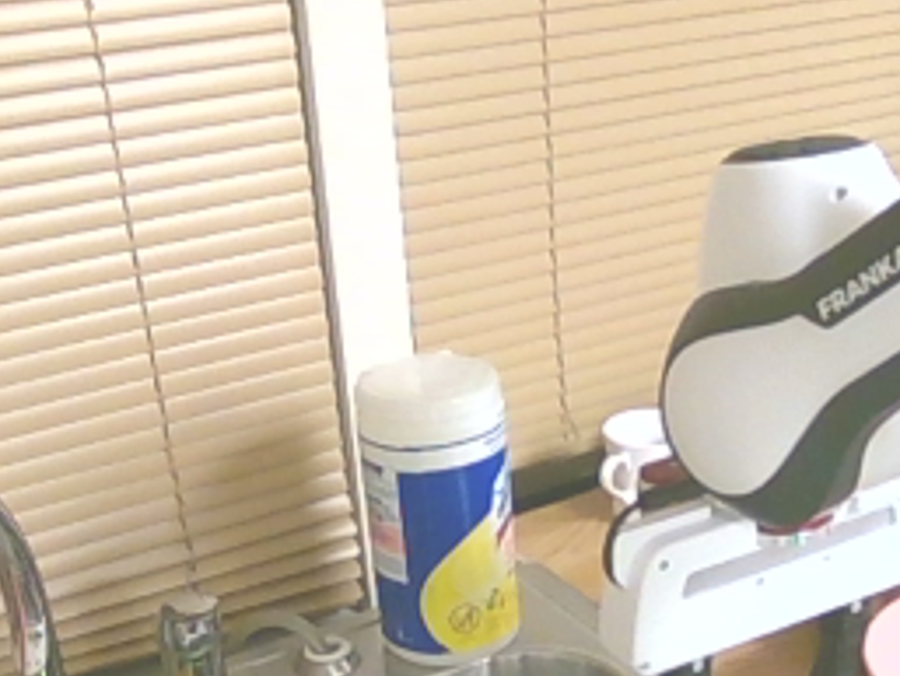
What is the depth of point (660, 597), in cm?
68.6
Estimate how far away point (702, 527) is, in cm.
68.6
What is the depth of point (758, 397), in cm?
53.0
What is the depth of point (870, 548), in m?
0.745
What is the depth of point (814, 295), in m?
0.507
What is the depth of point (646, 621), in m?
0.688
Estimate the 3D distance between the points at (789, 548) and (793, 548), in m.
0.002
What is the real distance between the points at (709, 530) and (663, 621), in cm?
5.1
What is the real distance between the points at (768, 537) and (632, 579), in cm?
7.5
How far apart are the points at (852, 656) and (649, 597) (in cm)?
16.7
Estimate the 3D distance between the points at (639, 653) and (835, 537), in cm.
12.9
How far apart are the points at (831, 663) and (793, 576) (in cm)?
8.4
